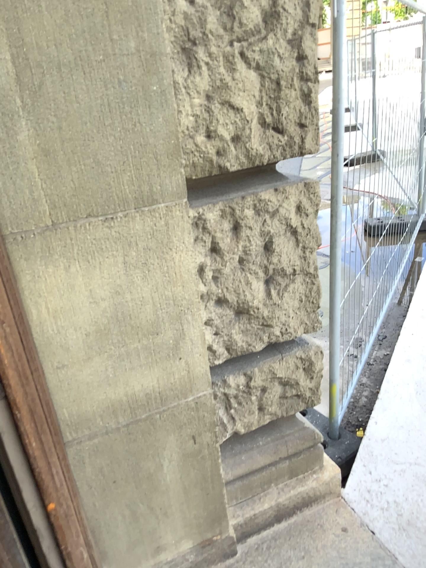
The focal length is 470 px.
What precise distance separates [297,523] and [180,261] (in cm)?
103

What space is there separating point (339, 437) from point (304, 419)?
61 centimetres

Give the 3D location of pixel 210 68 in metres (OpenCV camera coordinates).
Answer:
(-0.01, -0.45, 1.00)

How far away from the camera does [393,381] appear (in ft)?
7.39

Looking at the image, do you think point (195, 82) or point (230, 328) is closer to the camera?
point (195, 82)

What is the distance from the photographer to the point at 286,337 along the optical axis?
136 cm

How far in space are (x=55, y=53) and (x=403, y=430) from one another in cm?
185

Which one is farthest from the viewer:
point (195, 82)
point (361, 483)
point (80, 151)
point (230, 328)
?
point (361, 483)

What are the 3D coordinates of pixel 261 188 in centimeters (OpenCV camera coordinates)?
(12, -24, 118)

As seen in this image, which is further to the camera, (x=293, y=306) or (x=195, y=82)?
(x=293, y=306)

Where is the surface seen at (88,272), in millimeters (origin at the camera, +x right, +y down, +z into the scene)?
(-261, -20, 980)

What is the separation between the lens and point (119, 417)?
1.13 meters

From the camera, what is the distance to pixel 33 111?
0.84m

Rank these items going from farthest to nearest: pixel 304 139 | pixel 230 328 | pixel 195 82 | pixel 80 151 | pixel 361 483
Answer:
pixel 361 483, pixel 230 328, pixel 304 139, pixel 195 82, pixel 80 151

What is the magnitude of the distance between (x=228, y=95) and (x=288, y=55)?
0.17 metres

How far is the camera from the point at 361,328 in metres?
3.21

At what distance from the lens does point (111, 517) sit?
1220 mm

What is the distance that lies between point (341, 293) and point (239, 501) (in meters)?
0.90

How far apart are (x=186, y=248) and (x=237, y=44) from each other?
45cm

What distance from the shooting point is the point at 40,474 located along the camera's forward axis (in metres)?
0.86

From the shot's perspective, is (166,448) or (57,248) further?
(166,448)

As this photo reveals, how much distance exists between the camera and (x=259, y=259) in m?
1.23

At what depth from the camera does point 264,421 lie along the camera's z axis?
1.44 m
